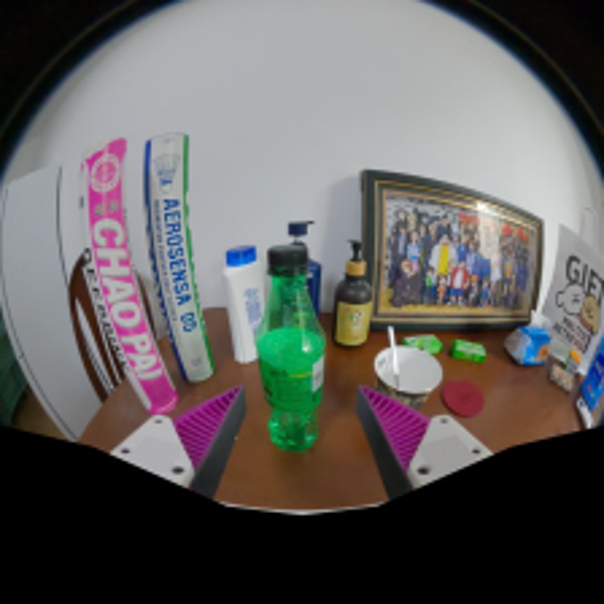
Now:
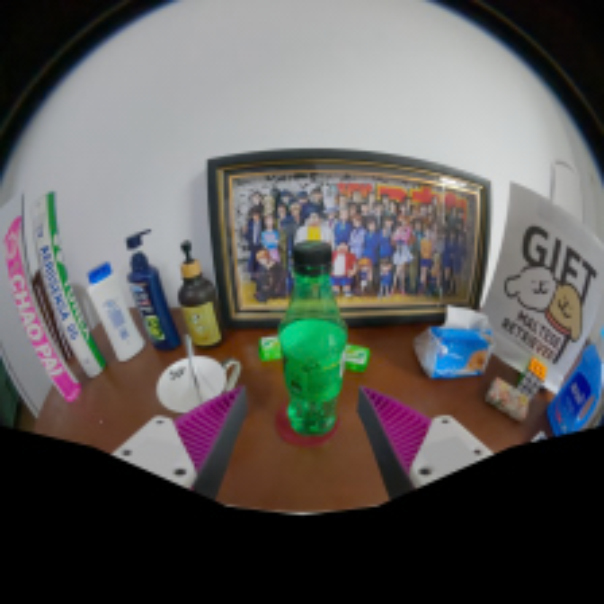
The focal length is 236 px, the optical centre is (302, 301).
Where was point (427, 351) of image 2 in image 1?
[518, 345]
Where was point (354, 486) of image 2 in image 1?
[506, 435]
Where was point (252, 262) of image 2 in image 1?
[393, 270]
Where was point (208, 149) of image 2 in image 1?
[351, 159]
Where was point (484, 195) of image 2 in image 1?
[539, 231]
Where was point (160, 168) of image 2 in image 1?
[296, 164]
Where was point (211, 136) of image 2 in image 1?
[354, 147]
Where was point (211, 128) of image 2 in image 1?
[354, 139]
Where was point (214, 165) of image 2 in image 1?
[373, 177]
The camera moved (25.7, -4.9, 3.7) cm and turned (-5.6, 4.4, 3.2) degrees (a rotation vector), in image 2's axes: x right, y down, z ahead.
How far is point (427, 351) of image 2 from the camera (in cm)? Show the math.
In image 1: (518, 345)
Lens distortion: too large to triangulate
Depth by eye ≈ 36.1 cm
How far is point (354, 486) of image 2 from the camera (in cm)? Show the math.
In image 1: (506, 435)
Lens distortion: too large to triangulate
Depth by eye ≈ 21.1 cm
